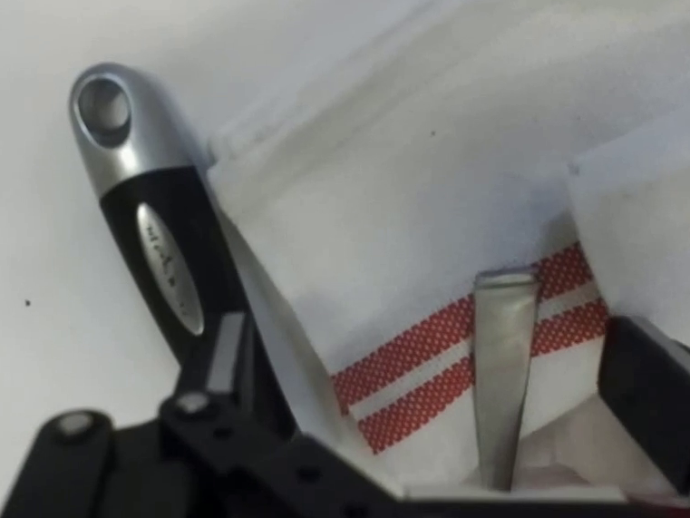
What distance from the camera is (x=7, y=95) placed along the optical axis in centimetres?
18.5

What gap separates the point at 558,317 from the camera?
6.64 inches

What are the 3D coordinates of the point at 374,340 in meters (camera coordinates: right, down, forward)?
(0.008, 0.021, 0.176)

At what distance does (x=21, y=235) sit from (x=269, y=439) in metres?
0.135

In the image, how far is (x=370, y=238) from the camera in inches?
6.85

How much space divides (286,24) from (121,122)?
0.052 meters

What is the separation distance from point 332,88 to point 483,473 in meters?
0.112

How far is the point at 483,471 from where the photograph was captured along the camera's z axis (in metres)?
0.186

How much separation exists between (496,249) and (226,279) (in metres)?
0.073

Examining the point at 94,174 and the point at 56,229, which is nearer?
the point at 94,174

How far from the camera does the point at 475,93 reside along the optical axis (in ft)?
0.536

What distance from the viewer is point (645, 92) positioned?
0.158m

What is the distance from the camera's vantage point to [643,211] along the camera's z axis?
0.149 metres

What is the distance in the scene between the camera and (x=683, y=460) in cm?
13.6

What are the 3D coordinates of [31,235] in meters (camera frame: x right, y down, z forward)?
(-0.096, -0.007, 0.198)

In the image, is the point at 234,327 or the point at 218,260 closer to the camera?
the point at 234,327

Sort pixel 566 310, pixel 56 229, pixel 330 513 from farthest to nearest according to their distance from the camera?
1. pixel 56 229
2. pixel 566 310
3. pixel 330 513

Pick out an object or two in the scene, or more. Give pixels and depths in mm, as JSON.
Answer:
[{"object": "silver spoon", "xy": [502, 373], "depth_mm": 172}, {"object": "rumpled white cloth", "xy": [391, 228], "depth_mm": 173}]
